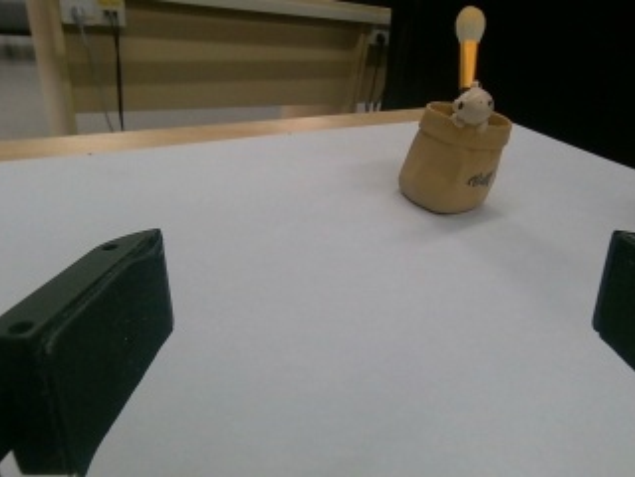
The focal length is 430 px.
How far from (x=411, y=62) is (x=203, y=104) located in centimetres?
79.2

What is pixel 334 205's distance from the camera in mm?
352

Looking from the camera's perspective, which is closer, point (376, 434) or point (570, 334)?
point (376, 434)

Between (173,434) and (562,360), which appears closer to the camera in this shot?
(173,434)

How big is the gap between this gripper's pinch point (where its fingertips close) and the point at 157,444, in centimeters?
12.0

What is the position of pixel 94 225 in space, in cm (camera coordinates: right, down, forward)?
(-14.3, -0.8, 28.3)

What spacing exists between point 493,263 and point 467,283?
0.132ft

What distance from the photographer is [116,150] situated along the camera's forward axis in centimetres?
42.5

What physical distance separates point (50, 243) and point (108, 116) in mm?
1387

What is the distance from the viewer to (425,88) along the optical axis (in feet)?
4.959

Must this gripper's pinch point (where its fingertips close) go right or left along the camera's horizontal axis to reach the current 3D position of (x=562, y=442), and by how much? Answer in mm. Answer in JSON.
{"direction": "right", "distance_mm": 95}

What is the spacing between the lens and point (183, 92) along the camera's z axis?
5.227ft

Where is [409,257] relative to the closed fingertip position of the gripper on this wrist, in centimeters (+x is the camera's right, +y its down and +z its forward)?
(5.0, 1.1, 19.0)

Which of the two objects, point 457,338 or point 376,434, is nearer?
point 376,434

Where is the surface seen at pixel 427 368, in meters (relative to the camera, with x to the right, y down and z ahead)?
(0.056, 0.065, 0.214)

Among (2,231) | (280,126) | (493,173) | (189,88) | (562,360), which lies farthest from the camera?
(189,88)

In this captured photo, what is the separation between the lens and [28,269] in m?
0.240

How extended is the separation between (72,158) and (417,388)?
1.069 ft

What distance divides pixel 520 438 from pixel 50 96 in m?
1.800

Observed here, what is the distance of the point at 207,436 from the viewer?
0.558 feet

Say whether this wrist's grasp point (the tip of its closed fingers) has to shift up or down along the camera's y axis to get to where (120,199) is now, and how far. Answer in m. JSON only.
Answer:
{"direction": "up", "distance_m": 0.030}

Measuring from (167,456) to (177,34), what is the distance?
62.60 inches

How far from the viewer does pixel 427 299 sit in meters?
0.264

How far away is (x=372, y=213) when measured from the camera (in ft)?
1.147

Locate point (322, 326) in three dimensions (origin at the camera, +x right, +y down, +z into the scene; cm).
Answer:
(0.3, 4.7, 23.0)

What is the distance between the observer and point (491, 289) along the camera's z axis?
28.1 centimetres

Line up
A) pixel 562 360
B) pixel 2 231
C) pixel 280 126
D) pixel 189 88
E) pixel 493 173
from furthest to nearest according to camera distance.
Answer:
pixel 189 88 → pixel 280 126 → pixel 493 173 → pixel 2 231 → pixel 562 360
